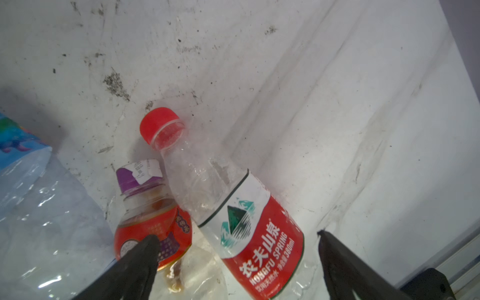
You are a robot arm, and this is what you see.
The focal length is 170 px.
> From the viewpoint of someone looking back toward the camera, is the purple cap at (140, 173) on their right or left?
Right.
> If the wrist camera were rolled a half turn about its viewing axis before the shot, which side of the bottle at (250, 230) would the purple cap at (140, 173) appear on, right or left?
Right.
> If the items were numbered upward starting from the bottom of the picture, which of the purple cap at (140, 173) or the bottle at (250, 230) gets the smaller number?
The bottle.
